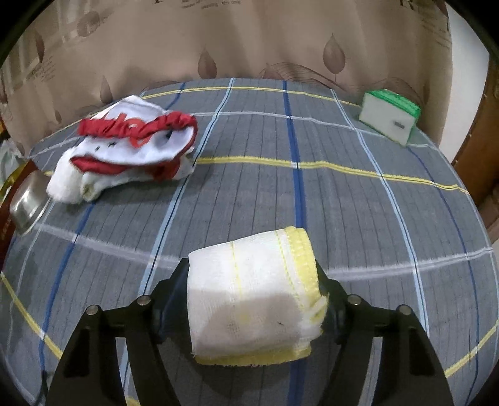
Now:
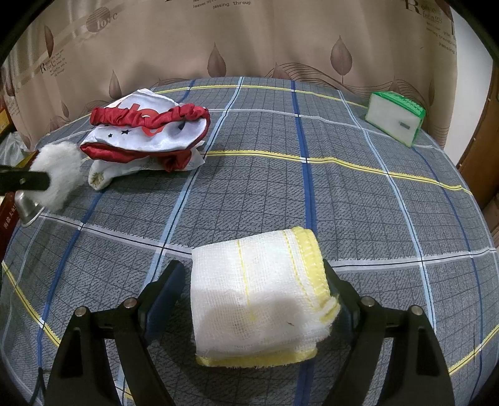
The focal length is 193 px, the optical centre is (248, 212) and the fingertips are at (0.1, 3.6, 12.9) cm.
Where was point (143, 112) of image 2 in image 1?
[129, 122]
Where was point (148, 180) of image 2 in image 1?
[138, 191]
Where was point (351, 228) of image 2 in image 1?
[342, 235]
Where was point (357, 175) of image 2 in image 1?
[349, 179]
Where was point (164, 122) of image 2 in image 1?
[150, 132]
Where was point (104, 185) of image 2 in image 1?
[95, 197]
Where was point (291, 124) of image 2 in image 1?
[282, 127]
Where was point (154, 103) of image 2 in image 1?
[141, 112]
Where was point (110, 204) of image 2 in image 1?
[102, 216]
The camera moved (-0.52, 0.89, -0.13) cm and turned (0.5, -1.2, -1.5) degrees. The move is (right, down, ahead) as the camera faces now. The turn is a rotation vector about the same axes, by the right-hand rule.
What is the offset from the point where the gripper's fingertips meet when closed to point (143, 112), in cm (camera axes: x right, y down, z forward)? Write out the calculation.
Same point in image 1: (129, 122)
Lens distortion: too large to triangulate
Estimated depth ~ 14.3 cm
Right of the camera ~ -9.9 cm
Down from the camera ~ -9.4 cm
From the fingertips = (right, down, depth) - fingertips = (-9.9, -9.4, 14.3) - (0.1, 3.6, 12.9) = (-10.0, -13.0, 1.4) cm
If I closed now, would that point be between the fingertips? no
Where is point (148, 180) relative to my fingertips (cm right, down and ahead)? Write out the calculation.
Same point in image 1: (138, 191)
Lens distortion: large, but it mostly cancels out here
Without the rotation = (138, 191) rotated by (-0.5, 1.2, 1.5) degrees = (144, 190)
Parallax in y = 190 - 180 = 10 px
Pixels from centre = 190 - 212 = -22 px
Depth = (focal length * move down - pixels from centre * move ahead) / parallax = (193 * 0.89 - (-22) * (-0.13)) / 10 = (171.77 - 2.86) / 10 = 168.91 / 10 = 16.9 cm
Right of the camera ~ -9.8 cm
Down from the camera ~ -3.1 cm
From the fingertips = (right, down, depth) - fingertips = (-9.8, -3.1, 16.9) - (0.1, 3.6, 12.9) = (-9.9, -6.7, 4.0) cm
If I closed now, would that point be between the fingertips? no
